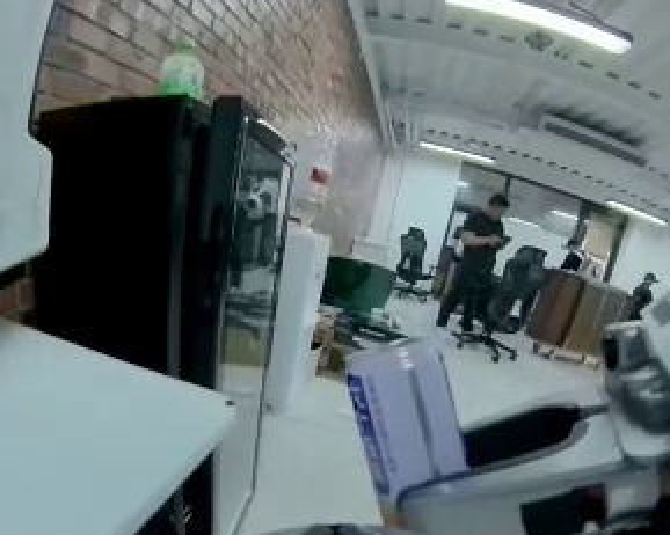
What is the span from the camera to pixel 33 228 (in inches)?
13.68

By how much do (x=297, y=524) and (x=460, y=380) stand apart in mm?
1907

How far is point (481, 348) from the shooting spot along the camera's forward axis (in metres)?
3.503

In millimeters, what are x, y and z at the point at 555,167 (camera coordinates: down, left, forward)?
(-1580, -3169, 4778)

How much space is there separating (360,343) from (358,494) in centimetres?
100.0

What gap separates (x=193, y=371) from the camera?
538 millimetres

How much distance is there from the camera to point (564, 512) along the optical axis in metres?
0.091

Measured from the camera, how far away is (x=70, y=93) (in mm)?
623

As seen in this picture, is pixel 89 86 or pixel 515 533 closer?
pixel 515 533

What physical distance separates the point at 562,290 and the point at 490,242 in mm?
1109

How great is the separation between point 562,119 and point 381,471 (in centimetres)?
488.4

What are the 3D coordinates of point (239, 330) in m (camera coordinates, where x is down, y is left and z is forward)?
(0.111, 0.176, 0.624)

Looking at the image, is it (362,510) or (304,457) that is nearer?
(362,510)

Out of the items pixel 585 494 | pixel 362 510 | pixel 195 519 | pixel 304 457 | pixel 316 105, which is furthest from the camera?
pixel 316 105

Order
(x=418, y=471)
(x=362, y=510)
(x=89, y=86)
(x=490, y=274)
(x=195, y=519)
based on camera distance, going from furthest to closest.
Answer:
1. (x=490, y=274)
2. (x=362, y=510)
3. (x=89, y=86)
4. (x=195, y=519)
5. (x=418, y=471)

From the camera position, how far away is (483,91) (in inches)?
153.08

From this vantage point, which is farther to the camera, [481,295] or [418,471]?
[481,295]

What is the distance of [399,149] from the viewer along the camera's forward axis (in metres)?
5.076

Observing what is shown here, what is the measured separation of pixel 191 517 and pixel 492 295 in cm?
335.7

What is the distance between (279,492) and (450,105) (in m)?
4.726

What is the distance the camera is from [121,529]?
119mm

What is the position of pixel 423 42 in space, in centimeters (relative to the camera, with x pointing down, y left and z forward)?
(-212.5, -80.4, 313.0)

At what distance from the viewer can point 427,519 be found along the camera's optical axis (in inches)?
4.69
